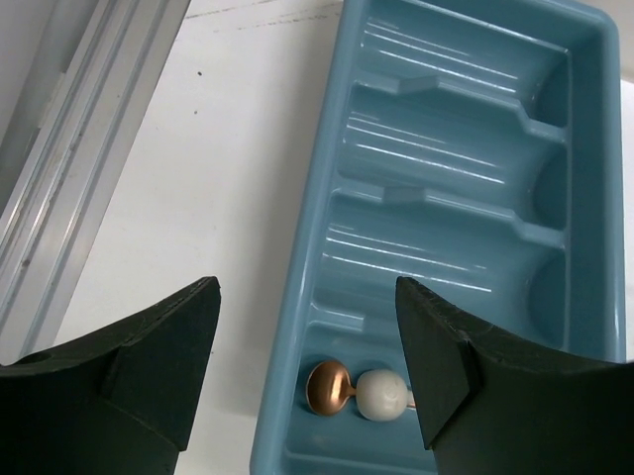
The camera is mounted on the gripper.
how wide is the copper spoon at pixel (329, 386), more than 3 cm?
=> yes
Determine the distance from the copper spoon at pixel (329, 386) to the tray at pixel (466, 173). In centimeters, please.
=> The real-world distance between the copper spoon at pixel (329, 386) and the tray at pixel (466, 173) is approximately 27.5 cm.
